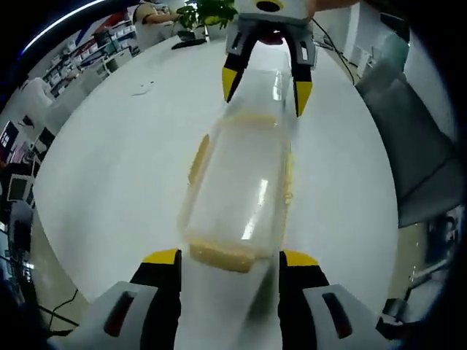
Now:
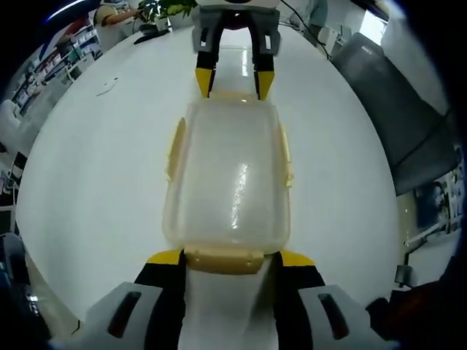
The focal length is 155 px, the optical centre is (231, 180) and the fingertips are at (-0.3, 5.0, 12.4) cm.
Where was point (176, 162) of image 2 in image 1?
[197, 171]
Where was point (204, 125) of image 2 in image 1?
[226, 143]
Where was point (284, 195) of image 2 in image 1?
[283, 211]
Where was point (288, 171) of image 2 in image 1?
[288, 191]
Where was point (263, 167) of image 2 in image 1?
[270, 185]
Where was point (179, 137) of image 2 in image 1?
[201, 151]
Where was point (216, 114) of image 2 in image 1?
[238, 133]
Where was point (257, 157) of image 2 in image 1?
[266, 176]
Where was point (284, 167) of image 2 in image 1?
[286, 187]
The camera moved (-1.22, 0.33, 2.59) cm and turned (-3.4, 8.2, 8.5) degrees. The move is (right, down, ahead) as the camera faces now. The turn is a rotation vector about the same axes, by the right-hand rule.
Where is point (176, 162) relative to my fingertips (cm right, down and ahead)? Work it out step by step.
In image 1: (197, 171)
Lens distortion: small
Without the rotation = (197, 171) rotated by (3.4, -8.2, -8.5) degrees = (171, 168)
Disparity in y = 168 - 162 = 6 px, too small to triangulate
Depth by eye: about 14.5 cm
Right of the camera: about -5.3 cm
Down from the camera: about -1.7 cm
From the fingertips = (right, down, depth) - fingertips = (-5.3, -1.7, 14.5) - (-0.3, 5.0, 12.4) = (-5.0, -6.7, 2.1) cm
If I closed now, would that point be between the fingertips? no
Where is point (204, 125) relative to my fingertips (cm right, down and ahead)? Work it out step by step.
In image 1: (226, 143)
Lens distortion: small
Without the rotation = (226, 143) rotated by (3.4, -8.2, -8.5) degrees = (197, 135)
Disparity in y = 135 - 125 = 10 px
Pixels from centre = 135 - 180 = -45 px
Depth = (focal length * move down - pixels from centre * move ahead) / disparity = (155 * 0.33 - (-45) * 2.59) / 10 = (51.15 - (-116.55)) / 10 = 167.7 / 10 = 16.8 cm
Right of the camera: about -3.1 cm
Down from the camera: about -6.3 cm
From the fingertips = (right, down, depth) - fingertips = (-3.1, -6.3, 16.8) - (-0.3, 5.0, 12.4) = (-2.8, -11.3, 4.4) cm
If I closed now, would that point be between the fingertips? no
